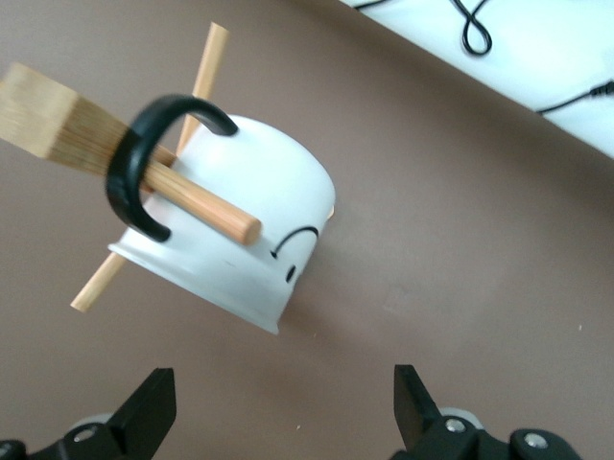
Given the post at x=48, y=120 and the cup at x=251, y=177, the farther one from the lens is the cup.
Given the point at x=301, y=69 and the point at x=266, y=254, the farther one from the lens is the point at x=301, y=69.
Given the point at x=203, y=116 and the point at x=186, y=40, the farther one from the lens is the point at x=186, y=40.
The segment joining the point at x=443, y=124 and the post at x=48, y=120 has a length of 43 centimetres.
